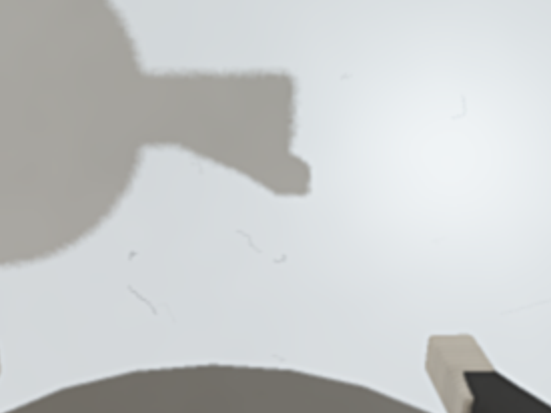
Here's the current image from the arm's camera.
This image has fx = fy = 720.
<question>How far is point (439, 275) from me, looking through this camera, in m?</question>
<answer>0.215 meters, roughly.</answer>
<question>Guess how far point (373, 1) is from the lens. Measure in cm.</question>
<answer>Estimated at 18.6 centimeters.</answer>
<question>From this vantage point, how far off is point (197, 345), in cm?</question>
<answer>I'd say 21.4 centimeters.</answer>
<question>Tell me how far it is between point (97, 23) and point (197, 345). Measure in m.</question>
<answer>Roughly 0.097 meters in a straight line.</answer>
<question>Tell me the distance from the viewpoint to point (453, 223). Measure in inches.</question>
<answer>Point (453, 223) sits about 8.2 inches away.</answer>
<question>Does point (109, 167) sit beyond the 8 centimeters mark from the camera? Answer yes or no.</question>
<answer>yes</answer>
